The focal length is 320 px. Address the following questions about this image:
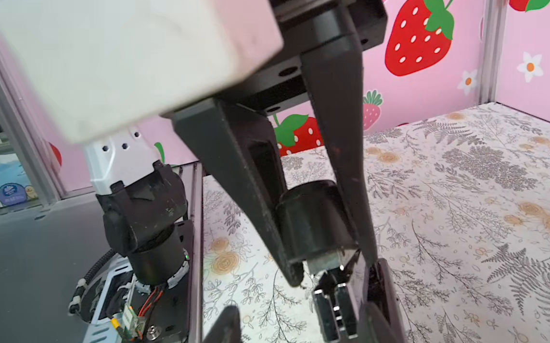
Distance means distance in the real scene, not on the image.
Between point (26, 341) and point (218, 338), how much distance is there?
1.489 ft

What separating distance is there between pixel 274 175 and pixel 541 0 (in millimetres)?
799

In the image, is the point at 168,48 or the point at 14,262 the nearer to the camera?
the point at 168,48

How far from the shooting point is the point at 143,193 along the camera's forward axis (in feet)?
1.226

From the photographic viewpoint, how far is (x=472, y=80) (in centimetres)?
78.6

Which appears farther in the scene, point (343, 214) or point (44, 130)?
point (44, 130)

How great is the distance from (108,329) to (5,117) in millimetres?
436

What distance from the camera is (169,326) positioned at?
0.388 metres

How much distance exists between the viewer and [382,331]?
8.2cm

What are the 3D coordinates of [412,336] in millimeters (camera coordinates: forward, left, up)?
(331, -139, -154)

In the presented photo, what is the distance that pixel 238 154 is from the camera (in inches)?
4.60

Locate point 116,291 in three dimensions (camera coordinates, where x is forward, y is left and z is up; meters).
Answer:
(0.447, 0.200, -0.142)

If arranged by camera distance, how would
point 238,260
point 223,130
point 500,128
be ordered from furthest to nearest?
point 500,128 → point 238,260 → point 223,130

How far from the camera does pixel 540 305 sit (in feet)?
1.076

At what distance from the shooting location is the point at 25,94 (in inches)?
24.29

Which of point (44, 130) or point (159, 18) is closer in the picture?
point (159, 18)

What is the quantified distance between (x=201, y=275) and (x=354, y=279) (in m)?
0.370

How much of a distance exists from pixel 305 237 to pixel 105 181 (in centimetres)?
29.6

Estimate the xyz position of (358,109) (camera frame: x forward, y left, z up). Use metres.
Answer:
(0.106, -0.028, 0.020)

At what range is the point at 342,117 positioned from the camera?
107 mm

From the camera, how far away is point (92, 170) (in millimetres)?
358

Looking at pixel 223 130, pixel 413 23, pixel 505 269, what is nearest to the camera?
pixel 223 130

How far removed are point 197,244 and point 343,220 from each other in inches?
16.64
